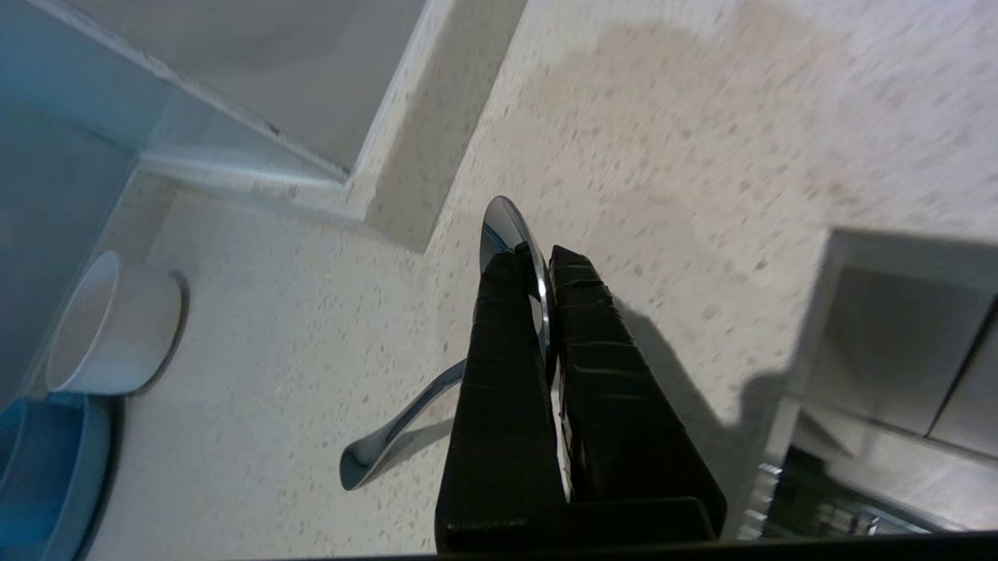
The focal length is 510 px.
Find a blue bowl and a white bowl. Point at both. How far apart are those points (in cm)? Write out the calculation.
Blue bowl: at (40, 425), depth ≈ 39.6 cm
White bowl: at (115, 329), depth ≈ 38.2 cm
Offset in the image plane ≈ 10.4 cm
Depth offset = 39.6 − 38.2 = 1.4 cm
Straight-line distance = √(offset in the image plane² + depth offset²) = √(10.4² + 1.4²) = 10.5 cm
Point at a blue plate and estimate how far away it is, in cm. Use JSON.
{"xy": [98, 419], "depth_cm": 41.1}
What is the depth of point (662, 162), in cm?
19.3
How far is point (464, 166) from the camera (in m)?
0.261
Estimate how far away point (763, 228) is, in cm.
16.5
